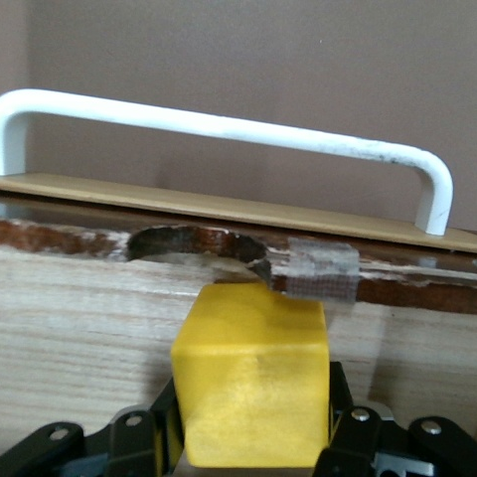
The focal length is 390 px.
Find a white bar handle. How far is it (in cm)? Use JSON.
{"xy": [5, 124], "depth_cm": 12.6}
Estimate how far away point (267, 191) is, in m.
0.29
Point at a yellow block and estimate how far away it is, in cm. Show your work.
Pixel: (249, 348)
Edges: (174, 375), (328, 375)
Size in the image = 328 - 174 = 154 px
Physical size ~ 4.7 cm
Distance = focal length * physical size / size in the image = 390 * 4.7 / 154 = 11.9 cm
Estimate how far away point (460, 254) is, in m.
0.13
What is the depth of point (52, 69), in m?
0.26
